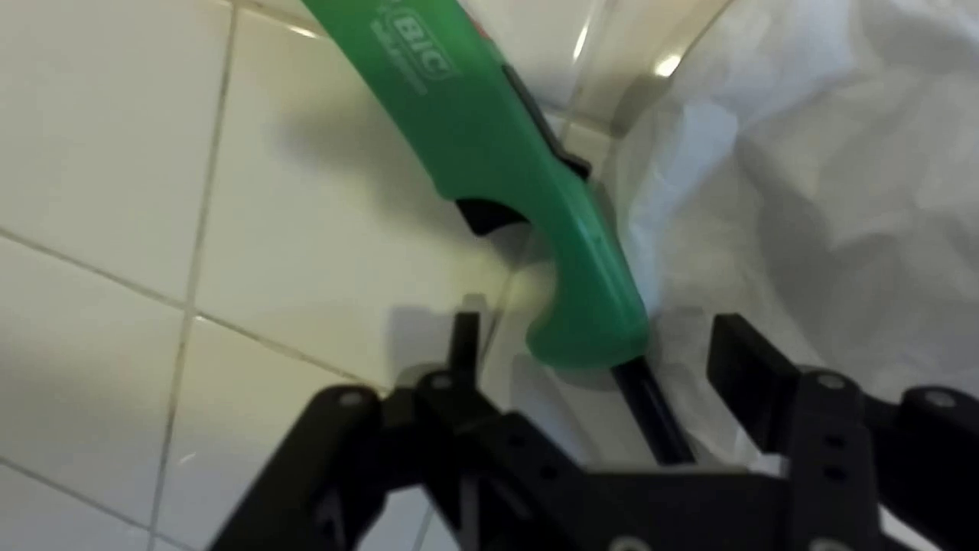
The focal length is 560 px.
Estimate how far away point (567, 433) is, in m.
0.190
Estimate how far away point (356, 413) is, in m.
0.108
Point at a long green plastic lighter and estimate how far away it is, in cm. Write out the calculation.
Location: (430, 66)
Edges: (443, 197), (541, 133)
Size in the image = sqrt((541 - 443)**2 + (197 - 133)**2) = 117 px
True size ~ 3.3 cm
Distance = focal length * true size / size in the image = 560 * 3.3 / 117 = 15.8 cm
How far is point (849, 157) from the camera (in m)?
0.144
